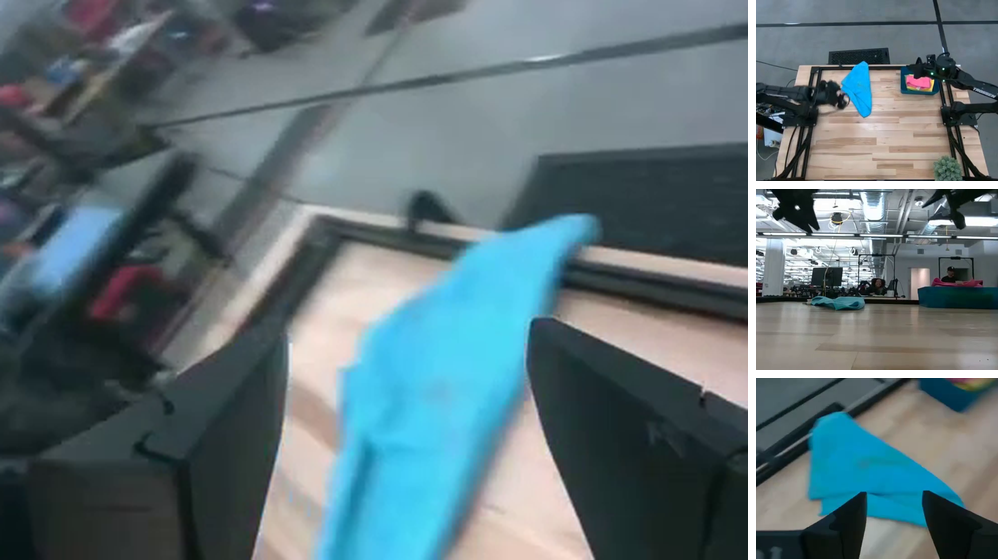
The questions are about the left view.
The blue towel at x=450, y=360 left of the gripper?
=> No
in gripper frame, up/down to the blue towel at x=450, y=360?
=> Down by 23.2 centimetres
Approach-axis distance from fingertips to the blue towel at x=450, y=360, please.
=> Roughly 35.9 centimetres
